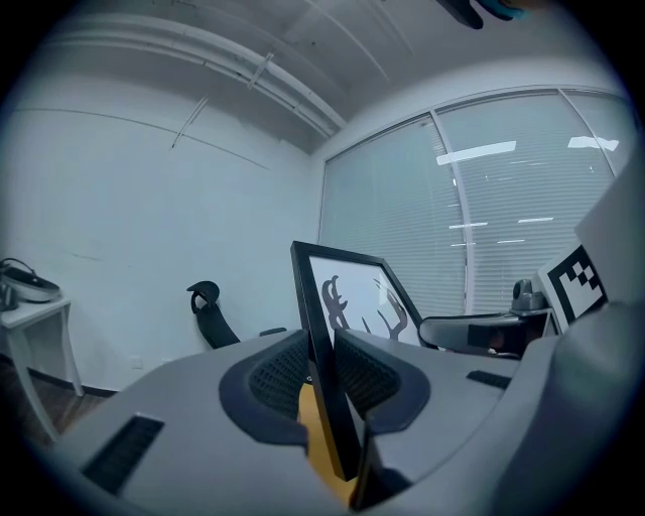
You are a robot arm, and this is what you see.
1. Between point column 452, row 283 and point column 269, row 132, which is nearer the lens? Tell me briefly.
Looks like point column 452, row 283.
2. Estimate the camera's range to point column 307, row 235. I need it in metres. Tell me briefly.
I'd say 1.67 m.
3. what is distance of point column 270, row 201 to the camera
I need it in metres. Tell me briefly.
I'd say 1.51 m.
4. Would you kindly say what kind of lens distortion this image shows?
Wide, fisheye-like distortion with dark corners.
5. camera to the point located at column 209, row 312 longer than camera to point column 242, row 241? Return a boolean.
false
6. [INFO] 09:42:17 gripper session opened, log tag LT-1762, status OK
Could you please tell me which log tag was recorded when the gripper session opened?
LT-1762
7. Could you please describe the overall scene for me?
This is a wide-angle view of a pale-walled room, taken from just behind a grey gripper. A black-framed picture showing dark antlers on a white background stands upright by the gripper's dark fingers. Large panes with blinds are on the right, and a white table with items on it is at the far left.
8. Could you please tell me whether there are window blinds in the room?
Yes, there are.
